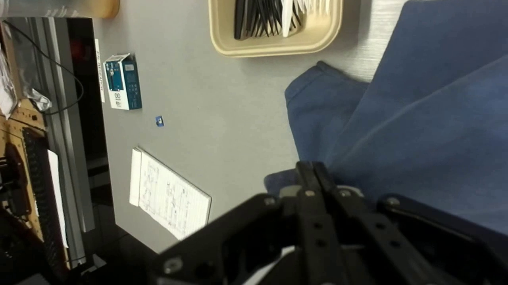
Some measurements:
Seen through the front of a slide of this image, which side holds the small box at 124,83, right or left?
left
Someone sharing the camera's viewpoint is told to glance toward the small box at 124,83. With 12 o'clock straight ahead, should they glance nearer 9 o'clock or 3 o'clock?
9 o'clock
